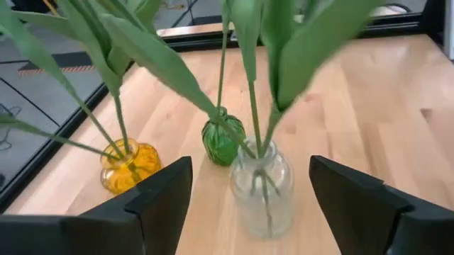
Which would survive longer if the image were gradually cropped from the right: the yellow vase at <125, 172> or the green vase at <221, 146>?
The yellow vase
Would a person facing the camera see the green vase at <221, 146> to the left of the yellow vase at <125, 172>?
Yes
